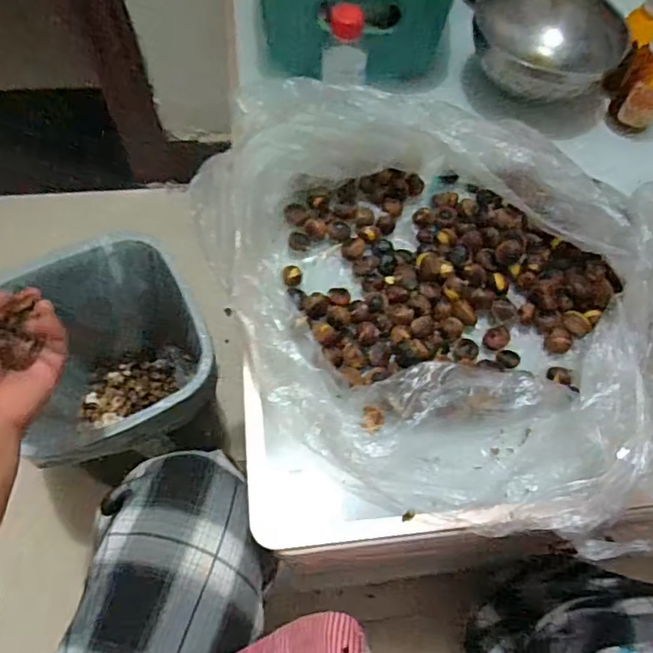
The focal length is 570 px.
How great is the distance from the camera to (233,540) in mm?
381

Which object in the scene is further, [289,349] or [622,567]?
[622,567]

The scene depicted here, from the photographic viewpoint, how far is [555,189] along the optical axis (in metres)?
0.431

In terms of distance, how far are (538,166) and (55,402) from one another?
0.704 metres

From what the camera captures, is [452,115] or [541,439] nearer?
[541,439]

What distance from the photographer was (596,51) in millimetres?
569

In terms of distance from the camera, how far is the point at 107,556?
369 millimetres

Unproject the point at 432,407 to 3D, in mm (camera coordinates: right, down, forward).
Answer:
(78, 59, 409)

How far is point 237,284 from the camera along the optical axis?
17.18 inches

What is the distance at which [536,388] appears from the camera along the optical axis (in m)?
0.423

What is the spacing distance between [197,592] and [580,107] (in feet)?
2.011

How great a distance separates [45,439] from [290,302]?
1.744 ft

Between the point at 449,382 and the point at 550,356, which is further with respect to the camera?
the point at 550,356

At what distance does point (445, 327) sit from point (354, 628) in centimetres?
27.6

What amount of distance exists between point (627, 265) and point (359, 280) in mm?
211

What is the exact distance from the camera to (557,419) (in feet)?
1.397

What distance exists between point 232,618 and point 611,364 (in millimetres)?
327

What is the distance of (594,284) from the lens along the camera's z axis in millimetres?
476

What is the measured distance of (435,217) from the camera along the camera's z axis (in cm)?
51.2

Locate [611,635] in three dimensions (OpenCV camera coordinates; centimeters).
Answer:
(19.3, 20.9, 37.2)

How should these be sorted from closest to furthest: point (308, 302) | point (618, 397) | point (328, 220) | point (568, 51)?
point (618, 397) → point (308, 302) → point (328, 220) → point (568, 51)

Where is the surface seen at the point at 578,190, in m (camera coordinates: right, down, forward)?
(0.193, -0.104, 0.436)

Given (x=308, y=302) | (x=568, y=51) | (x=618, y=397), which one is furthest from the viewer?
(x=568, y=51)
